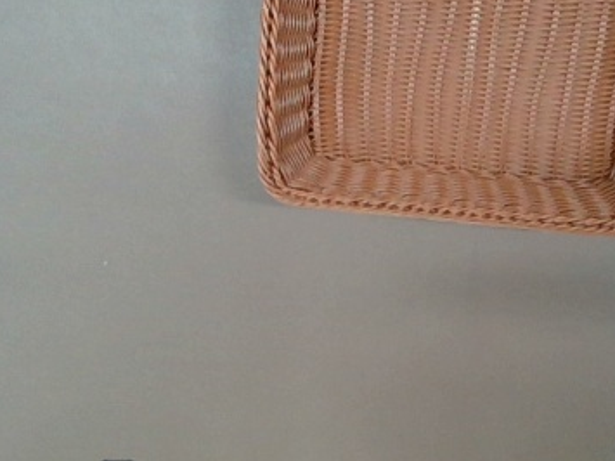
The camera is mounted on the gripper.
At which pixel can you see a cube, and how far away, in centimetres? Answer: I can't answer that: there isn't a cube in the photo.
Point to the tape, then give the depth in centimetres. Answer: The camera can't see the tape from here.
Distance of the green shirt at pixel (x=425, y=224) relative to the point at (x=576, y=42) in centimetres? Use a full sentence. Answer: I can't answer that: there isn't a green shirt in the photo.
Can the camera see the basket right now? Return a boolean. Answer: True
